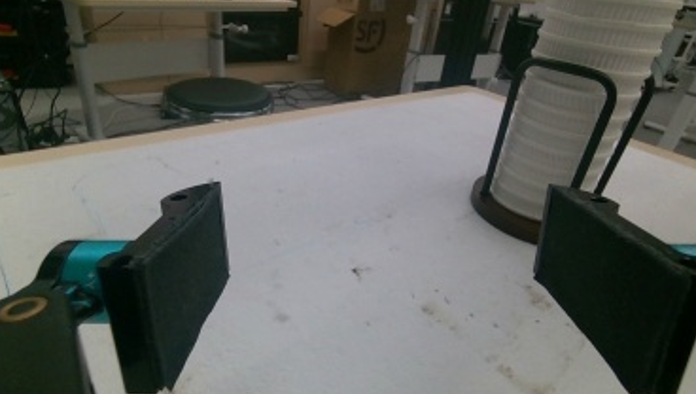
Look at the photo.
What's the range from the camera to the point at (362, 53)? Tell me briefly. From where the picture was taken, the point at (362, 53) is about 262.0 centimeters away.
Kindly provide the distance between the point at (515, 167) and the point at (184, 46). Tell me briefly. The distance separating the point at (515, 167) and the point at (184, 46) is roughly 185.4 centimeters.
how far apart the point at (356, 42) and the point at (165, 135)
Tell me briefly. Going straight from the point at (356, 42) to the point at (165, 135) covers 234.5 centimeters.
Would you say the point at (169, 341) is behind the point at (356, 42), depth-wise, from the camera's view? No
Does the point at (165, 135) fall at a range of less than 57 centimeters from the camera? Yes
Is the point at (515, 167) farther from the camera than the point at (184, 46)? No
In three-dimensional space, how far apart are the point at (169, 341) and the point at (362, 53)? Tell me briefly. The distance of the point at (169, 341) from the point at (362, 53) is about 271.7 centimeters.
